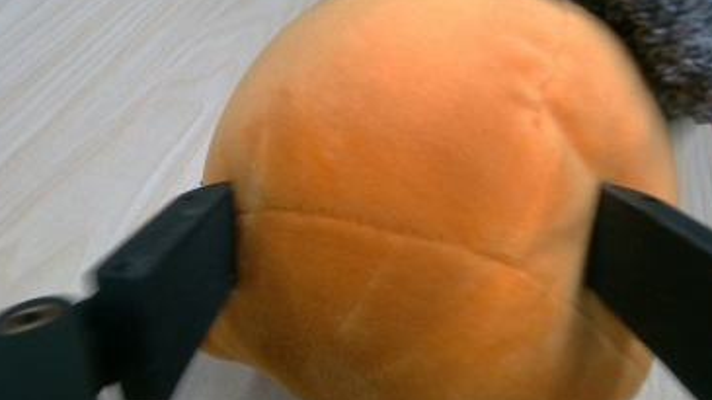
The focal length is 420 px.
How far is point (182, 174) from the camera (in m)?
0.173
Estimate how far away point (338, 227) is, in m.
0.080
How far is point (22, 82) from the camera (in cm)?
19.7
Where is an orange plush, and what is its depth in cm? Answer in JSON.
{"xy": [439, 112], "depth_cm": 7.7}
